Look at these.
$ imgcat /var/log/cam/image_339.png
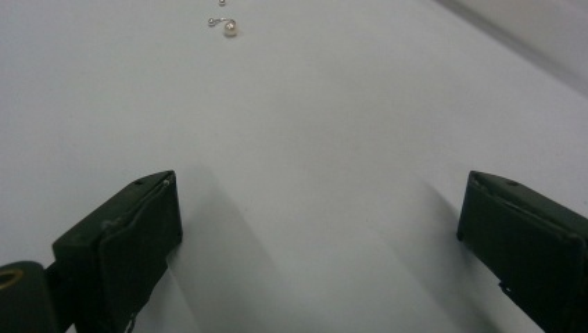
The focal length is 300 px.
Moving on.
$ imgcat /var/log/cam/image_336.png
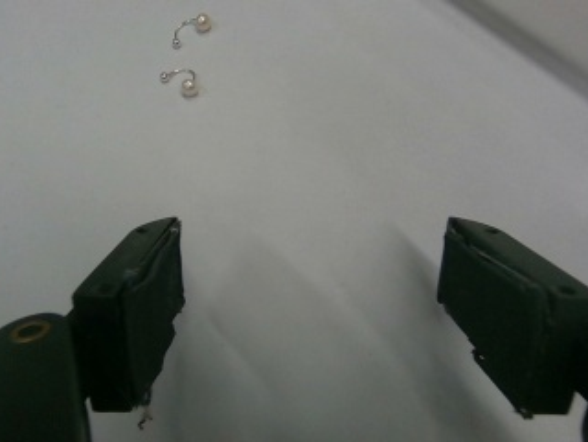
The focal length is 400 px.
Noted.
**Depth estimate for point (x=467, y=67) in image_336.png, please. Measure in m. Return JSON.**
{"result_m": 0.146}

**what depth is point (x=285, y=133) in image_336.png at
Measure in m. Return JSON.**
{"result_m": 0.139}

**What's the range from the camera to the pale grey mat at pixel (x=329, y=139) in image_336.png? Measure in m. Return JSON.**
{"result_m": 0.138}

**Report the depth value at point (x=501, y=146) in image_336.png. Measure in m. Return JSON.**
{"result_m": 0.136}

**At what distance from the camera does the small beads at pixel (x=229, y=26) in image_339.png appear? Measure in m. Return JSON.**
{"result_m": 0.148}

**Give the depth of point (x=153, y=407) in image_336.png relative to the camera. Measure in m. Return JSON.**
{"result_m": 0.112}

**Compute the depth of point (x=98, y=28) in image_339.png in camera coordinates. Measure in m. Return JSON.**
{"result_m": 0.146}

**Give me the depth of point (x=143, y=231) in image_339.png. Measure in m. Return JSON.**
{"result_m": 0.069}

